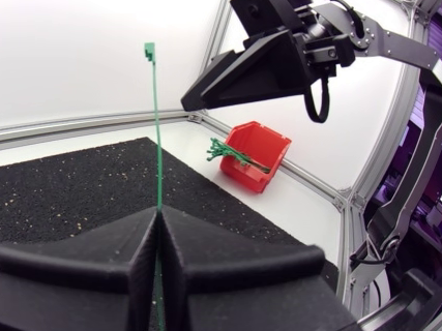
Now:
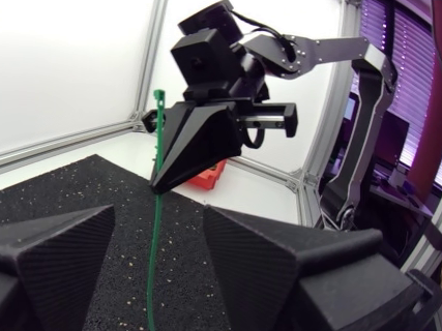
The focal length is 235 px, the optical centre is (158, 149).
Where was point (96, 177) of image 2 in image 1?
[144, 160]
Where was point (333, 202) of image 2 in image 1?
[381, 229]
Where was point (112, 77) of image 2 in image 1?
[173, 60]
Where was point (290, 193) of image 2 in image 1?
[335, 212]
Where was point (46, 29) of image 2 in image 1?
[109, 1]
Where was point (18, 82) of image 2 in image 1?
[74, 51]
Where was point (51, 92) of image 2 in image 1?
[108, 67]
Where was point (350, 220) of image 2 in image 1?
[393, 252]
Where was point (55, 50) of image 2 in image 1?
[117, 24]
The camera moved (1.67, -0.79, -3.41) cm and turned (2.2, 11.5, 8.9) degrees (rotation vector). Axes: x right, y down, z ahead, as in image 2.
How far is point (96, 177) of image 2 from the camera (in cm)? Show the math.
In image 1: (144, 160)
Lens distortion: small
With the camera's turn undone = (144, 160) rotated by (-2.2, -11.5, -8.9) degrees = (98, 175)
Parallax in x = 98 - 96 = 2 px, too small to triangulate
Estimated depth ≈ 54.6 cm
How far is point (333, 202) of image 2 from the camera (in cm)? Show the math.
In image 1: (381, 229)
Lens distortion: too large to triangulate
Estimated depth ≈ 35.4 cm
